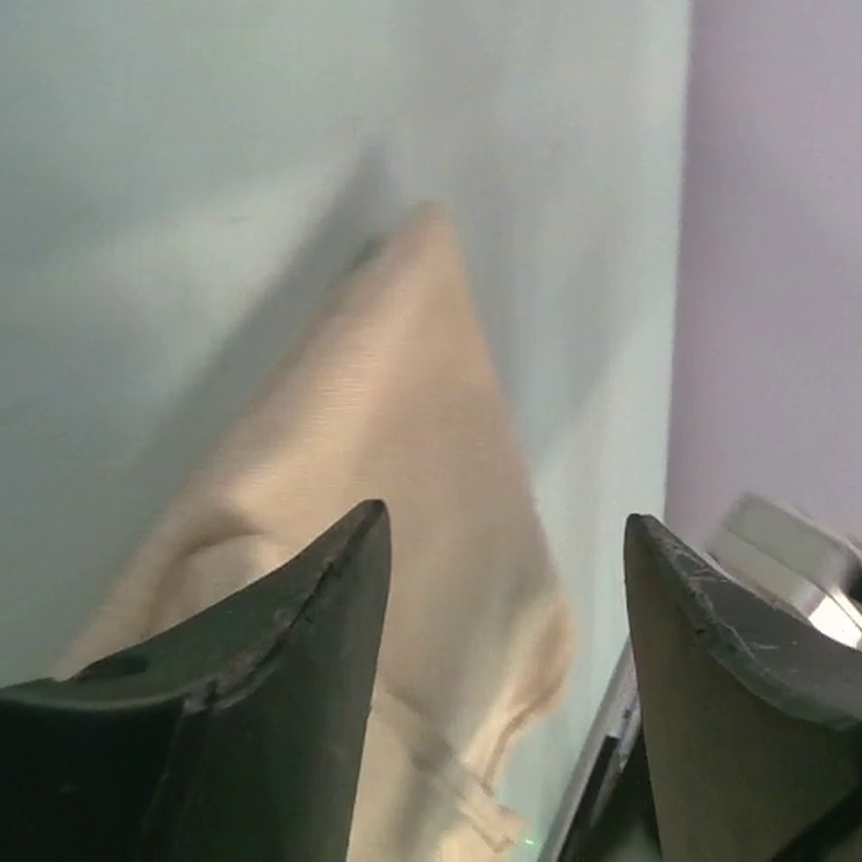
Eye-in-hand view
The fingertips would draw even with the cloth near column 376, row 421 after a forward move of 1.7 inches.
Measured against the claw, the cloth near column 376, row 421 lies left.
